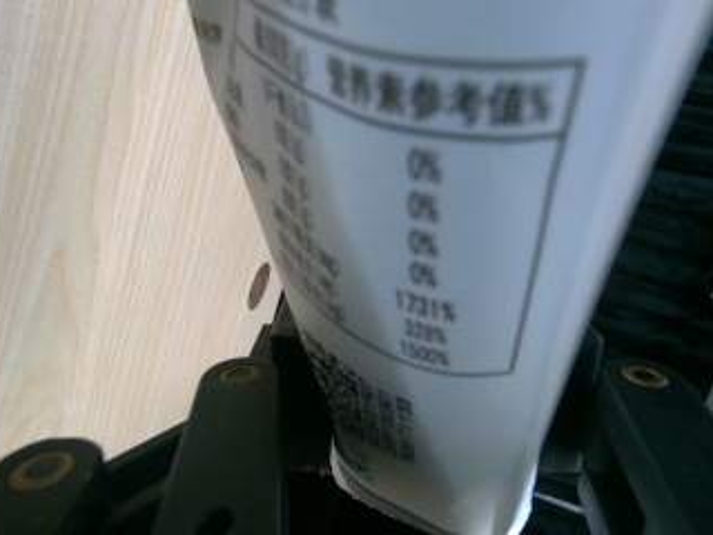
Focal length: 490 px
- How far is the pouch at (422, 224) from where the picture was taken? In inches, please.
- The depth is 1.9 in.
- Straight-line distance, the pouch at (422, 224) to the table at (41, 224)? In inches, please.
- Just about 7.6 in.
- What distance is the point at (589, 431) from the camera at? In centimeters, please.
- Looks like 7.6 cm.
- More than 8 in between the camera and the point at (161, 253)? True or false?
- True
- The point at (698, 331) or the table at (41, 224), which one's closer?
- The table at (41, 224) is closer.
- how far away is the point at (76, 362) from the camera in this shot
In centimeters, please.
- The point at (76, 362) sits about 23.5 cm away.
